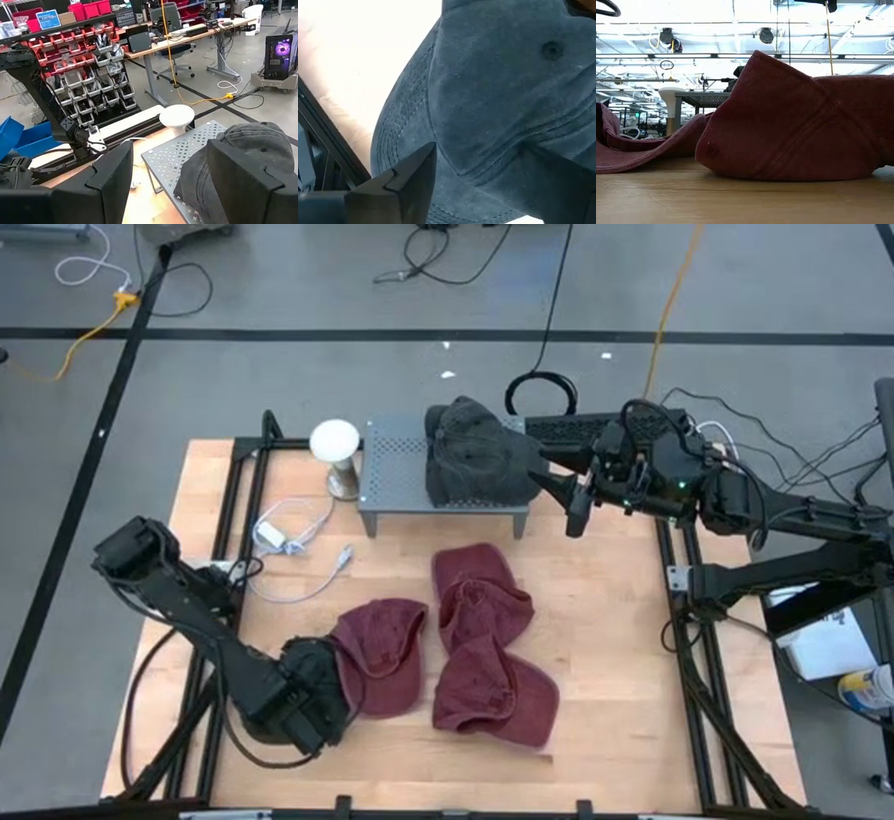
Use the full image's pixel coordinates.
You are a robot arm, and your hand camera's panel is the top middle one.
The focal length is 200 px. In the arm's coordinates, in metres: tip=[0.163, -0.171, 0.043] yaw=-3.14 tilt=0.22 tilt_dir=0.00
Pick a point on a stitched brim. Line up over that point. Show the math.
Stitched brim: pixel (401, 129)
Spot straight below the gripper: (478, 148)
Error right in the image ≈ -0.048 m
Error up in the image ≈ 0.004 m
Image right, in the arm's axes = (cos(yaw), sin(yaw)) = (cos(-3.14), sin(-3.14)) = (-1.000, -0.002)
Image up, in the arm's axes = (-sin(yaw), cos(yaw)) = (0.002, -1.000)
Move = error right * image right + error up * image up = -0.048 * (-1.000, -0.002) + 0.004 * (0.002, -1.000) = (0.048, -0.004) m
Goal = tip + move = (0.163, -0.171) + (0.048, -0.004) = (0.211, -0.175) m
Length of the move = sqrt(0.048^2 + (-0.004)^2) = 0.048 m
Lined up to begin with (within 0.02 m)? 0.048 >= 0.02, so no
